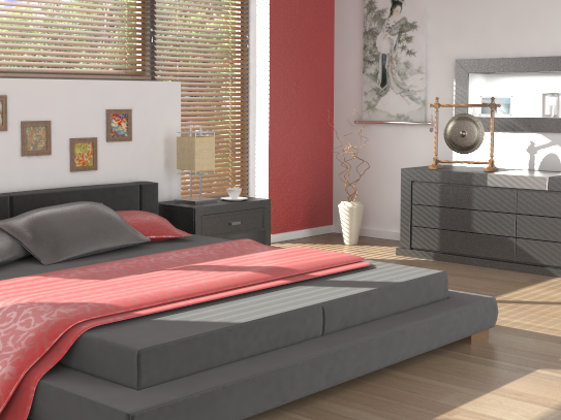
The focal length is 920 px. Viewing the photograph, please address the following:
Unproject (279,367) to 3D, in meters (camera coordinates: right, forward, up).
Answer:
(-0.01, 3.12, -0.53)

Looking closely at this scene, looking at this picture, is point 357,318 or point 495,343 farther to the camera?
point 495,343

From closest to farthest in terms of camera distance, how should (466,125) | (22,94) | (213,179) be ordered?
(22,94)
(466,125)
(213,179)

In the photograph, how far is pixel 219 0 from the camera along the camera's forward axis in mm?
6668

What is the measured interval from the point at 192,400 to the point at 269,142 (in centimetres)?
420

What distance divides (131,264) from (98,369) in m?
1.16

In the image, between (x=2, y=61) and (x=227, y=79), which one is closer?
(x=2, y=61)

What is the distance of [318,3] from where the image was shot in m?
7.17

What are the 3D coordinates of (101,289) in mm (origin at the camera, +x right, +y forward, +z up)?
(-680, 3464, -302)

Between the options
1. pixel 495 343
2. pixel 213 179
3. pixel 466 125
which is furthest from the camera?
pixel 213 179

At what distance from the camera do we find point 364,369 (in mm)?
3495

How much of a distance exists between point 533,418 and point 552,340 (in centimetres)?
111

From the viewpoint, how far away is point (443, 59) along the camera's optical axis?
22.2ft

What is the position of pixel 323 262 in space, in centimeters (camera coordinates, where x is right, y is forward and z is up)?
(19, 414, -23)

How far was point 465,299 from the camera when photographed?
13.7ft

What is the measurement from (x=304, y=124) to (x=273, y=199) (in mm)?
673

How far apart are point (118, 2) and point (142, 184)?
126 centimetres

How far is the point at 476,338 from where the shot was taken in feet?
13.8

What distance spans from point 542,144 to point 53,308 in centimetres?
415

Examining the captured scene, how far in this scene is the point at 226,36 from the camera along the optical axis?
6.68m

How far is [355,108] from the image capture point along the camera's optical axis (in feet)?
23.9

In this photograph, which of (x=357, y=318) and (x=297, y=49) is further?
(x=297, y=49)

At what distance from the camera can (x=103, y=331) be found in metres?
3.04
